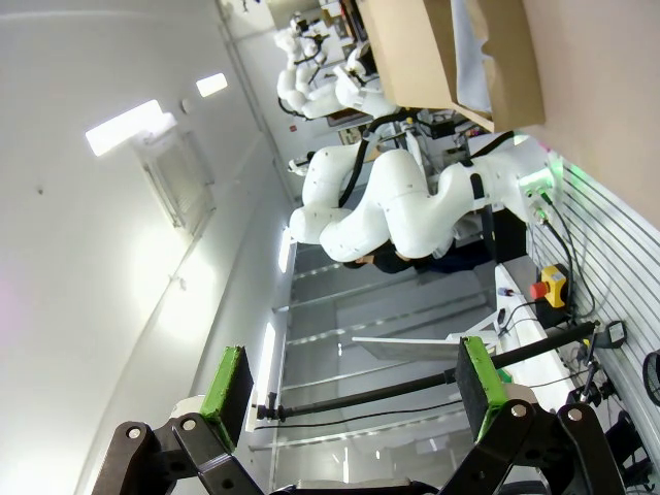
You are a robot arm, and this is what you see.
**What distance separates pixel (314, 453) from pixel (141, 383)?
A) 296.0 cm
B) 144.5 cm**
B) 144.5 cm

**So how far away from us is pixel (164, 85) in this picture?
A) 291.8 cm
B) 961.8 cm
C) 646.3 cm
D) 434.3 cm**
A) 291.8 cm

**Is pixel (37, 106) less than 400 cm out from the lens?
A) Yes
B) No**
A) Yes

